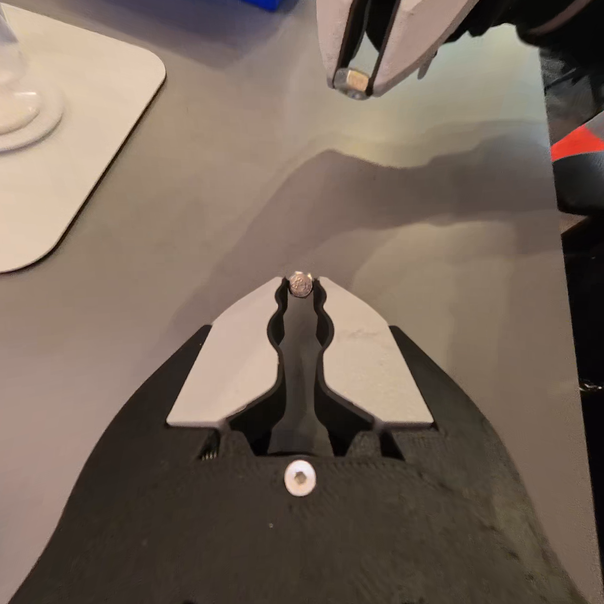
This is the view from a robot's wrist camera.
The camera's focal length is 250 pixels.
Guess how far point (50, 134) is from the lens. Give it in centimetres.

About 18.0 cm from the camera.

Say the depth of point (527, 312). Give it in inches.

Estimated at 8.0 in.

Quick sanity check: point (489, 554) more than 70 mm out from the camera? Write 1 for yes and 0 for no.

0

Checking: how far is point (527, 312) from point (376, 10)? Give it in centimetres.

Around 23.1 cm, point to point.

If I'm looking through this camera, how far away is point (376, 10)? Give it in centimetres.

That's 14.5 cm.

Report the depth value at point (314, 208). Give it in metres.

0.203 m from the camera.

